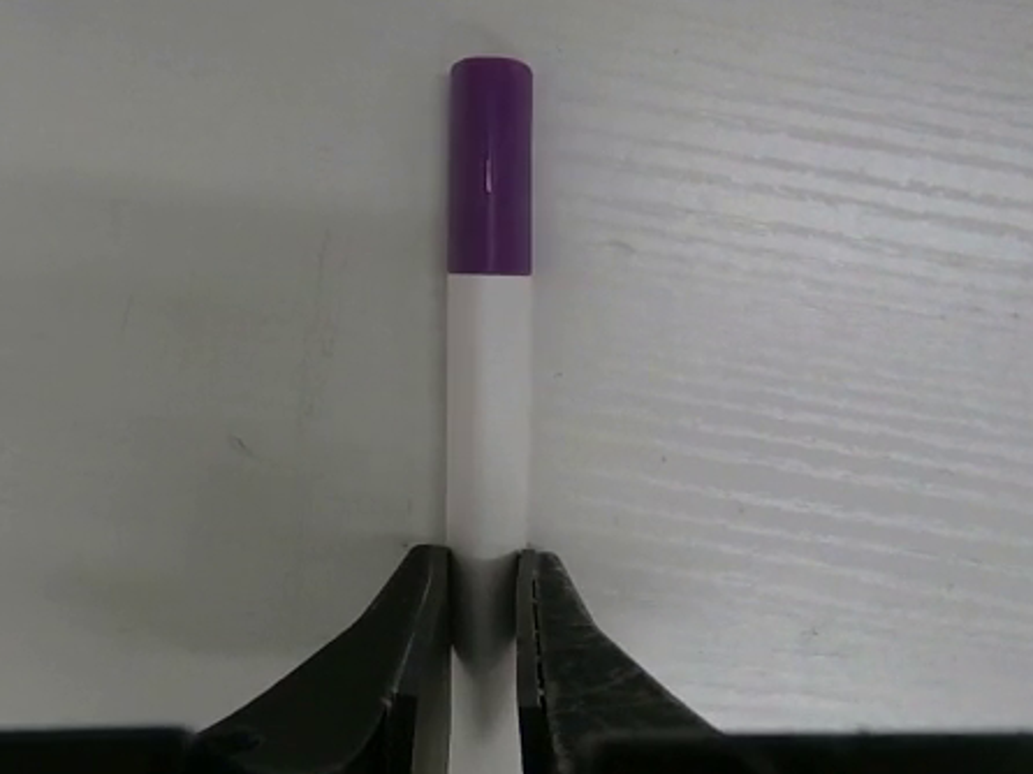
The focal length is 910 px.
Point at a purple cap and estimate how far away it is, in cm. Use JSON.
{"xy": [485, 154], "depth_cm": 12.6}
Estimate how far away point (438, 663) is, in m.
0.10
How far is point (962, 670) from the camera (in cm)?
15.0
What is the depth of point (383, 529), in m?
0.14
